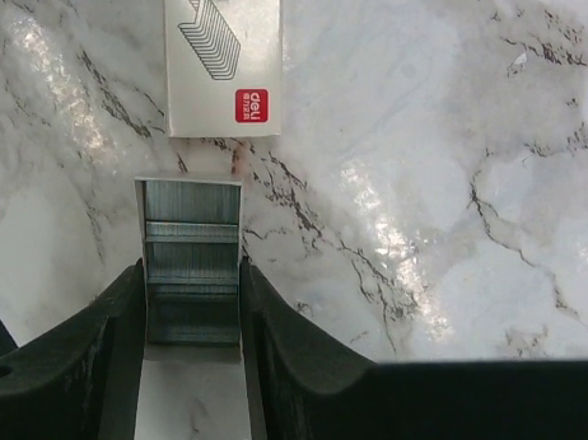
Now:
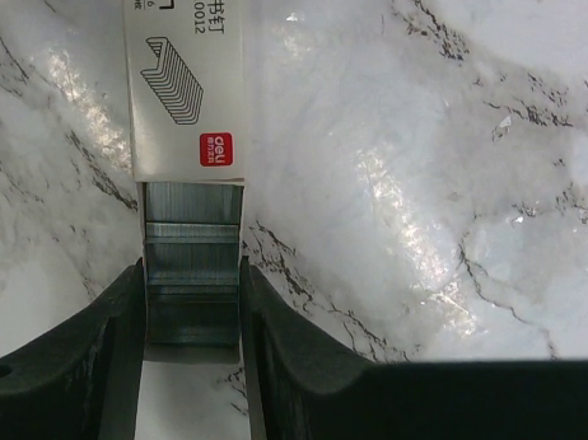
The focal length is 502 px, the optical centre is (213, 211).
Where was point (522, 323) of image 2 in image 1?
[529, 266]
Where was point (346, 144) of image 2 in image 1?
[363, 75]
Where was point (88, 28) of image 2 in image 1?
out of view
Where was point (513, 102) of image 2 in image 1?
[529, 38]
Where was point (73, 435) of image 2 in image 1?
on the gripper
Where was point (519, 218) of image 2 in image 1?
[531, 157]
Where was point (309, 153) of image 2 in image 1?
[325, 83]
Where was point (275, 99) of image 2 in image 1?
[293, 26]
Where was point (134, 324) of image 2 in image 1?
on the gripper
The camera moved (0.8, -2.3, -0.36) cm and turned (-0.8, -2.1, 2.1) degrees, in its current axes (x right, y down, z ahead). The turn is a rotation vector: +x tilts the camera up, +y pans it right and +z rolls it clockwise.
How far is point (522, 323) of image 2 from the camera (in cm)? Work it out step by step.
Match in image 1: (529, 266)
Lens distortion: small
Without the rotation = (529, 266) rotated by (0.8, 2.1, -2.1) degrees = (557, 248)
Disparity in y = 248 − 323 = -75 px
Pixels from centre = 248 − 211 = 37 px
Depth = (focal length × move down − pixels from centre × move ahead) / disparity = (502 × (-2.3) − 37 × (-0.36)) / (-75) = (-1154.6 − (-13.32)) / (-75) = -1141.28 / (-75) = 15.2 cm
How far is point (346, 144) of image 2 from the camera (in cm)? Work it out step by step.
Match in image 1: (363, 75)
Lens distortion: small
Without the rotation = (363, 75) rotated by (0.8, 2.1, -2.1) degrees = (379, 60)
Disparity in y = 60 − 144 = -84 px
Pixels from centre = 60 − 211 = -151 px
Depth = (focal length × move down − pixels from centre × move ahead) / disparity = (502 × (-2.3) − (-151) × (-0.36)) / (-84) = (-1154.6 − 54.36) / (-84) = -1208.96 / (-84) = 14.4 cm
